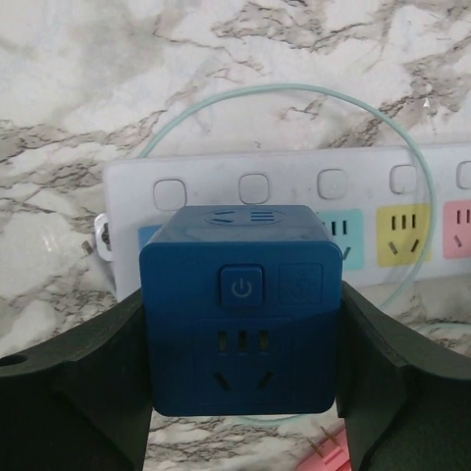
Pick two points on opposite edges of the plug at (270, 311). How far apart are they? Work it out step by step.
Actual span ≈ 5.7 cm
Edge pixels: (145, 311), (338, 311)
Span in pixels = 338 - 145 = 193 px
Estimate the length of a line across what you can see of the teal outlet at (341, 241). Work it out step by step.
Actual span ≈ 3.3 cm
Edge pixels: (339, 210), (343, 269)
Span in pixels = sqrt((343 - 339)^2 + (269 - 210)^2) = 59 px
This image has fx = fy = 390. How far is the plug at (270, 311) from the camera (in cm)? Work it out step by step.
Depth = focal length * actual span / span in pixels = 390 * 5.7 / 193 = 11.5 cm
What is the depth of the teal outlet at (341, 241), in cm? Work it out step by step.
Depth = focal length * actual span / span in pixels = 390 * 3.3 / 59 = 21.8 cm
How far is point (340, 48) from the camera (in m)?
0.23
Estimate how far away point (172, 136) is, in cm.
21.5
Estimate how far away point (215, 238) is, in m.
0.11
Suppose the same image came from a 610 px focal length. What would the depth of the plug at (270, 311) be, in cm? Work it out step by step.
Depth = focal length * actual span / span in pixels = 610 * 5.7 / 193 = 18.0 cm
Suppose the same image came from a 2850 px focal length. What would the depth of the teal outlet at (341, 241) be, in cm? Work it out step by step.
Depth = focal length * actual span / span in pixels = 2850 * 3.3 / 59 = 159.4 cm
